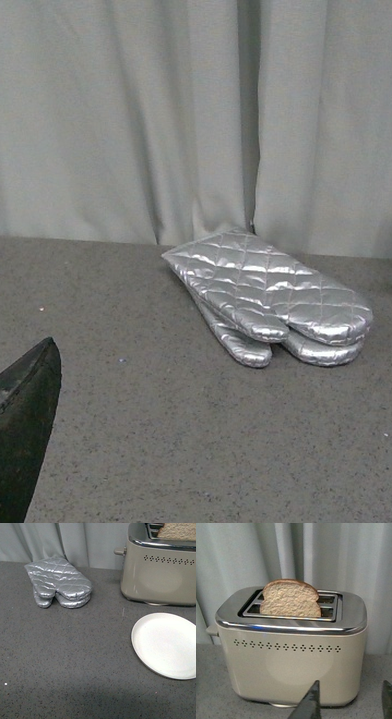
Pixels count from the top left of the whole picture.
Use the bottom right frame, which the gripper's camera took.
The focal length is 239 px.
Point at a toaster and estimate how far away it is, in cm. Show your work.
Location: (294, 657)
Edge pixels: (221, 643), (363, 652)
Apparent span = √((363 − 221)² + (652 − 643)²) = 142 px
True span ≈ 23.6 cm
Distance from the camera = focal length × true span ÷ apparent span = 239 × 23.6 ÷ 142 = 39.7 cm
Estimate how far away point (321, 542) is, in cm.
50.7
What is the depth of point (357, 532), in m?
0.50
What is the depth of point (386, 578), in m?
0.52
